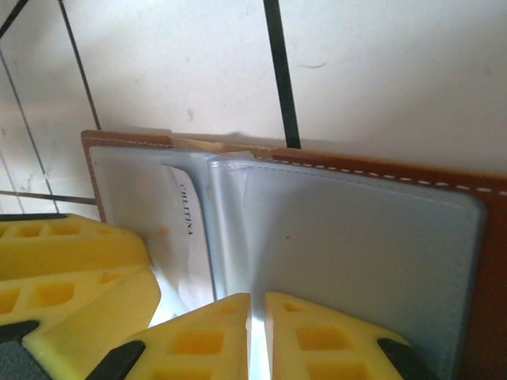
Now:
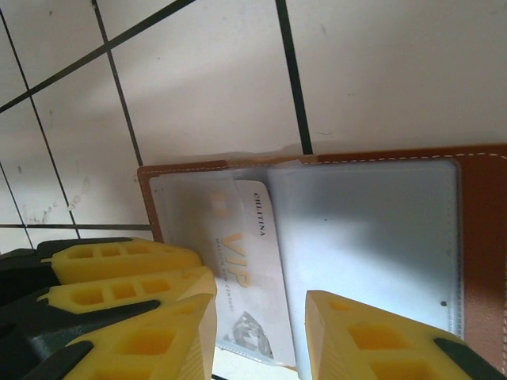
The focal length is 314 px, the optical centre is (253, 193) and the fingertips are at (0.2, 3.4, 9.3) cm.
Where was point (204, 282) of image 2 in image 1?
[131, 288]
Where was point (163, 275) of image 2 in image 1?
[73, 276]
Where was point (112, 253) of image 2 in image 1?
[30, 234]
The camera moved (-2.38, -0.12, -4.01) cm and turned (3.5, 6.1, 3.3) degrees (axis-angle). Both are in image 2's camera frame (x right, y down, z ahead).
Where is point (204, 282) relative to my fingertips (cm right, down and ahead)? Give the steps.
Same point in image 1: (131, 288)
Lens distortion: small
Without the rotation = (131, 288) rotated by (-3.5, -6.1, -3.3) degrees = (94, 323)
Shift in x = 94 - 204 = -110 px
Pixels from centre = 94 - 253 = -159 px
Depth = (focal length * move right - pixels from centre * move ahead) / shift = (314 * (-2.38) - (-159) * (-4.01)) / (-110) = (-747.32 - 637.59) / (-110) = -1384.91 / (-110) = 12.6 cm
Right of the camera = (x - centre x) * depth / focal length = (204 - 253) * 12.6 / 314 = -2.0 cm
Down from the camera = (y - centre y) * depth / focal length = (282 - 193) * 12.6 / 314 = 3.6 cm
Offset = (right, down, depth) - fingertips = (-2.0, 3.6, 12.6) - (0.2, 3.4, 9.3) = (-2.2, 0.2, 3.3) cm
Between the fingers? no
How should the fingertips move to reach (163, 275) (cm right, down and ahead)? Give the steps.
Same point in image 1: (73, 276)
Lens distortion: small
Without the rotation = (73, 276) rotated by (-3.5, -6.1, -3.3) degrees = (27, 316)
Shift in x = 27 - 163 = -136 px
Pixels from centre = 27 - 253 = -226 px
Depth = (focal length * move right - pixels from centre * move ahead) / shift = (314 * (-2.38) - (-226) * (-4.01)) / (-136) = (-747.32 - 906.26) / (-136) = -1653.58 / (-136) = 12.2 cm
Right of the camera = (x - centre x) * depth / focal length = (163 - 253) * 12.2 / 314 = -3.5 cm
Down from the camera = (y - centre y) * depth / focal length = (275 - 193) * 12.2 / 314 = 3.2 cm
Offset = (right, down, depth) - fingertips = (-3.5, 3.2, 12.2) - (0.2, 3.4, 9.3) = (-3.7, -0.2, 2.9) cm
Between the fingers? no
